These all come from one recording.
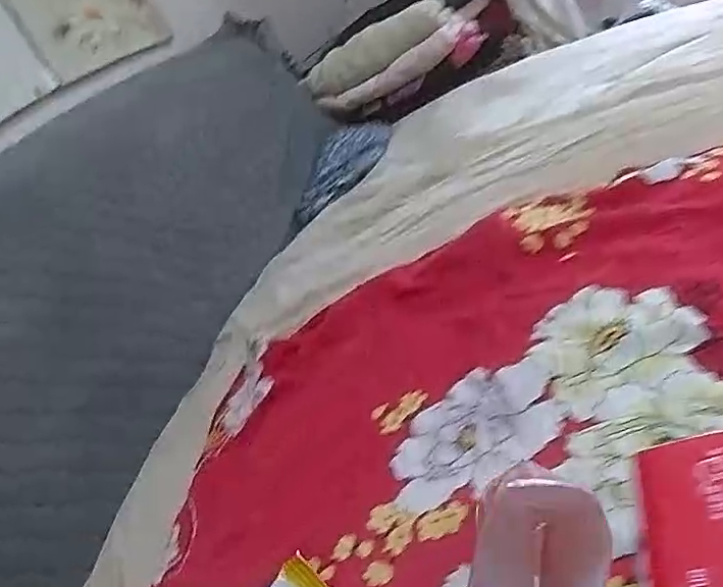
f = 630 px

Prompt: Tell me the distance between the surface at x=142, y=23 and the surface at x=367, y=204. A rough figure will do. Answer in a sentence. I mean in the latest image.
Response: The distance is about 1.1m.

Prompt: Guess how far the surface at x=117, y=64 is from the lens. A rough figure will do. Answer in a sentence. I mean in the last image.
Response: It's roughly 1.7m from the lens.

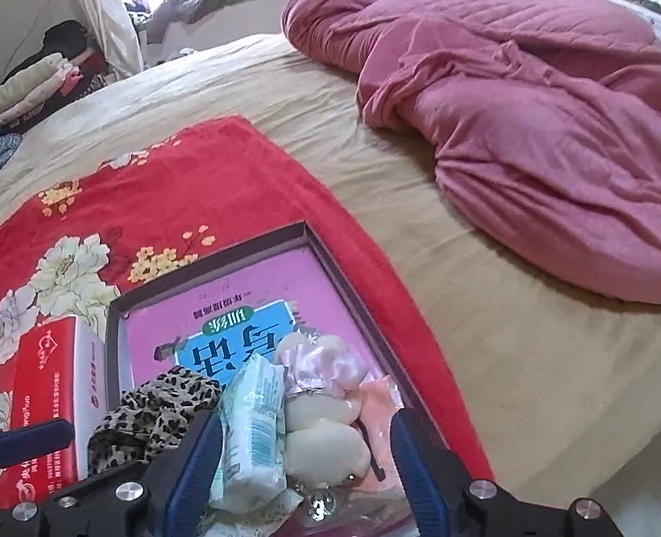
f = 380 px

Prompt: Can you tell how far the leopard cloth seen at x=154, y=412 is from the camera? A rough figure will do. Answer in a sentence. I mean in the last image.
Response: It's about 0.2m away.

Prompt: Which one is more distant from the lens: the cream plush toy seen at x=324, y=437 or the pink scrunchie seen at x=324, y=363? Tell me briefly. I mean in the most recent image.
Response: The pink scrunchie, I'd say.

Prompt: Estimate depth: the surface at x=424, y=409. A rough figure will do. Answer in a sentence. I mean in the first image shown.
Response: I'd say 0.6m.

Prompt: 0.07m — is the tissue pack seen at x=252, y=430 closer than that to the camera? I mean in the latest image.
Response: no

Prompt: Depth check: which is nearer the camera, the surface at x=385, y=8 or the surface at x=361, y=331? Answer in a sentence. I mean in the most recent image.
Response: It looks like the surface at x=361, y=331 is nearer.

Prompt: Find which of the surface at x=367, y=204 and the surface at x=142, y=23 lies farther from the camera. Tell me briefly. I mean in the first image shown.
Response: The surface at x=142, y=23, I'd say.

